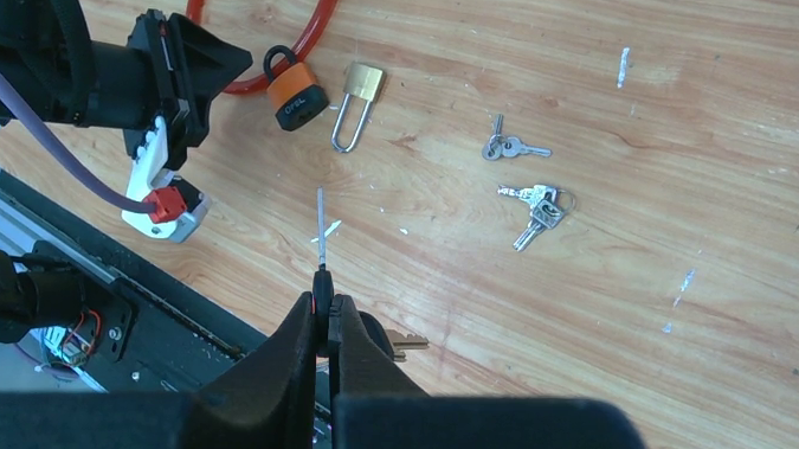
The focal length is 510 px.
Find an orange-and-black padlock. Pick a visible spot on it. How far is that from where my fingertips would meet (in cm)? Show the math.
Where the fingertips would meet: at (329, 307), depth ≈ 14.9 cm
Orange-and-black padlock: at (296, 94), depth ≈ 42.9 cm
Ahead = object depth − fingertip depth = 42.9 − 14.9 = 28.0 cm
Right of the fingertips ≈ -3.9 cm
Down from the fingertips ≈ -14.3 cm
Distance = √(ahead² + right² + down²) = √(28.0² + (-3.9)² + (-14.3)²) = 31.7 cm
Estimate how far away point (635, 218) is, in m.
0.327
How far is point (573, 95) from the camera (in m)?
0.347
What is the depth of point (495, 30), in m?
0.374
